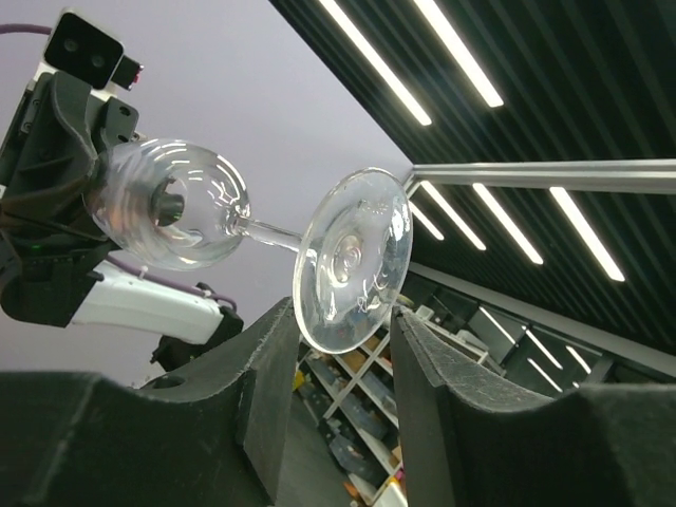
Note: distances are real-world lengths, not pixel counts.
measured distance the point at [624, 380] to the point at [343, 381]: 3.23 m
straight-line distance the point at [317, 477] to the point at [394, 18]: 3.94 m
camera depth of the point at [233, 415]: 0.06 m
the point at [233, 415]–the point at [595, 231] distance: 3.36 m
the point at [624, 380] range from camera: 3.84 m
the point at [595, 231] distance from lens: 2.89 m
closest to lens, the point at [394, 18] or the point at [325, 29]: The point at [394, 18]
camera range to the point at [343, 381]: 5.60 m
